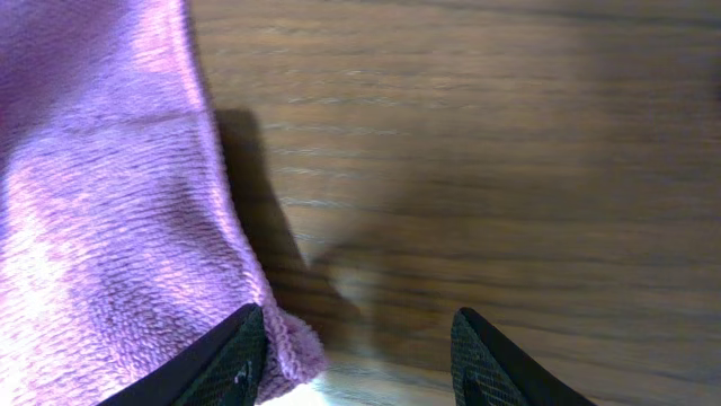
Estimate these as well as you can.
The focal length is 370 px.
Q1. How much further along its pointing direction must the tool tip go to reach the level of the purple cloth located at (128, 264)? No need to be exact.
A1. 1 centimetre

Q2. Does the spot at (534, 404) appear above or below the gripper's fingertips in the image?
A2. below

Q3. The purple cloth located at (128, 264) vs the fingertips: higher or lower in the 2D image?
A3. higher

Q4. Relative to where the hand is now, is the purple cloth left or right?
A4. left

